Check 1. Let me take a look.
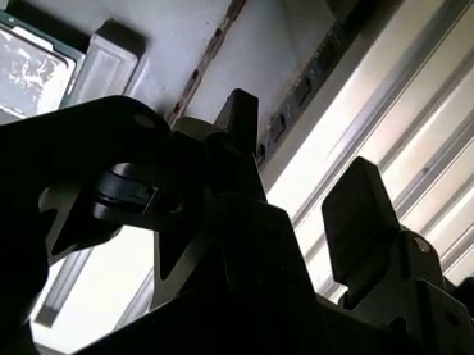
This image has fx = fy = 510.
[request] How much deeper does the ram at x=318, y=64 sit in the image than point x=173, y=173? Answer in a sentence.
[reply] The depth of the ram at x=318, y=64 exceeds that of point x=173, y=173 by 7.2 centimetres.
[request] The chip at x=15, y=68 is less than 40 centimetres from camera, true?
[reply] Yes.
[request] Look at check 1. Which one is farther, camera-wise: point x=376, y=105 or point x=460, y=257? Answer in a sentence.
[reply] Comparing point x=376, y=105 with point x=460, y=257, the object at greater depth is point x=460, y=257.
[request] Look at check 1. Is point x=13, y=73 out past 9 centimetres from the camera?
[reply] Yes.
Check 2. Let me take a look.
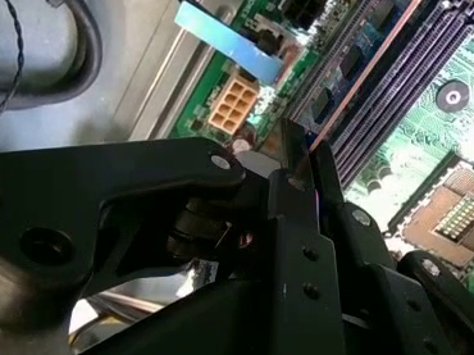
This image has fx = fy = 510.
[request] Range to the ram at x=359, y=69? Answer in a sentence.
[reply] From the viewpoint of this photo, the ram at x=359, y=69 is 16.8 centimetres away.
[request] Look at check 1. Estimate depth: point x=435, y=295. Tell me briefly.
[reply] The camera is separated from point x=435, y=295 by 9.3 centimetres.
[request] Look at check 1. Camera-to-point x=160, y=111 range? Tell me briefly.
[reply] The camera is separated from point x=160, y=111 by 20.6 centimetres.
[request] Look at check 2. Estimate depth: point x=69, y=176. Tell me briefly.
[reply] Judging by eye, point x=69, y=176 is 8.6 centimetres from the camera.
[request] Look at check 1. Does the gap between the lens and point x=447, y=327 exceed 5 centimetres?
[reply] Yes.
